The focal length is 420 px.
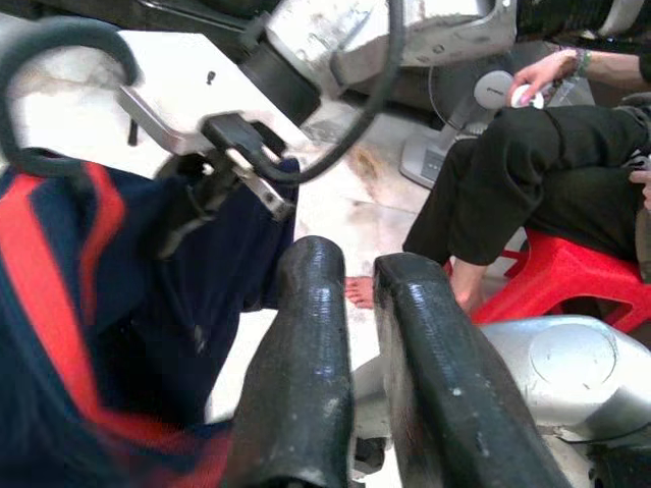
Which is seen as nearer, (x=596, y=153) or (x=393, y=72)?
(x=393, y=72)

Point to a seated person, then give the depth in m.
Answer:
(529, 172), 0.692 m

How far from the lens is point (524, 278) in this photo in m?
0.798

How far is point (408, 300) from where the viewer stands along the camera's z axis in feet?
0.237

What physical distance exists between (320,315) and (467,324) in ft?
0.078

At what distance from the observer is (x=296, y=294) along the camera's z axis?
7.4cm

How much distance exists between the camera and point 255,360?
0.067 m

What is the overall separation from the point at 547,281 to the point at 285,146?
0.694 m

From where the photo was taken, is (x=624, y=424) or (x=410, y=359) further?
(x=624, y=424)

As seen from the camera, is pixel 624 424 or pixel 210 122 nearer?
pixel 210 122

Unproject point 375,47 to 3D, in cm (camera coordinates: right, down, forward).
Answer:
(2.5, -9.9, 20.5)

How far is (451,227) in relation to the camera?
81.8 centimetres

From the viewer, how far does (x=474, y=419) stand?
0.062 meters

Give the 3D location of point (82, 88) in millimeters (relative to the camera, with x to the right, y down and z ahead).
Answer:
(-737, -472, 1244)

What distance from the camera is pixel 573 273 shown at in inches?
28.66

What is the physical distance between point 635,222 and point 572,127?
0.202 meters

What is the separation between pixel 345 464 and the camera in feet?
0.205

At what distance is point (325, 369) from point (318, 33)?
19.8 centimetres
